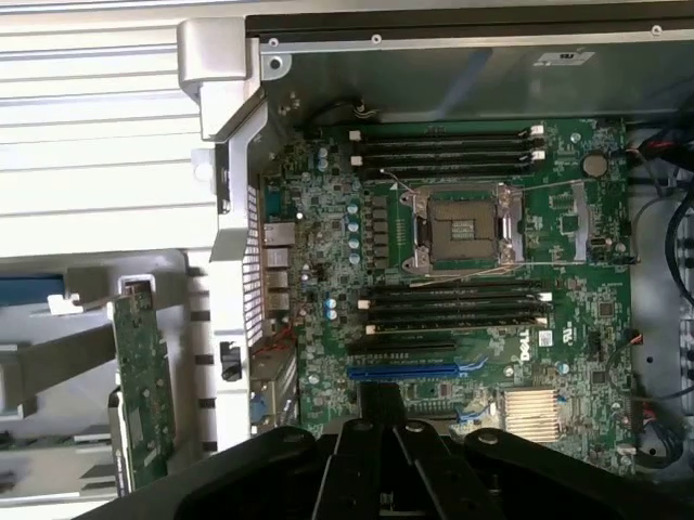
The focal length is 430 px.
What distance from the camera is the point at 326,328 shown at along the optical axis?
0.358 m

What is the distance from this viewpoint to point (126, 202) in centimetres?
37.8

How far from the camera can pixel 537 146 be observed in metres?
0.339

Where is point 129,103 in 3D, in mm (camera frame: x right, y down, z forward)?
(-192, -143, 374)

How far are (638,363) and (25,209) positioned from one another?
559mm

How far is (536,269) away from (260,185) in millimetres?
236

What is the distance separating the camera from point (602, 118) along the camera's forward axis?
13.88 inches

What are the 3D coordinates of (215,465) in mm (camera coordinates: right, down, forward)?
(-28, 42, 89)

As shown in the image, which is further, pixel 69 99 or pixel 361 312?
pixel 69 99

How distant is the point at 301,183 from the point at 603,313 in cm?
27.6

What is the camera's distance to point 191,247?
0.378 m

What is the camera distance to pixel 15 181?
0.378 m

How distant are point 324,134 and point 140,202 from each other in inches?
6.89

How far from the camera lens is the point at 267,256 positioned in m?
0.328

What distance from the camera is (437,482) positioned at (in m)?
0.080

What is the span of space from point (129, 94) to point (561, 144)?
0.375 meters

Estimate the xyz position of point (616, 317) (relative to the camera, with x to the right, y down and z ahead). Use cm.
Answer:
(22.8, 4.5, 35.7)

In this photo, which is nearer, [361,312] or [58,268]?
[361,312]

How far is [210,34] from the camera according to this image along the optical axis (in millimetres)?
204

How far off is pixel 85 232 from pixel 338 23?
0.991 feet
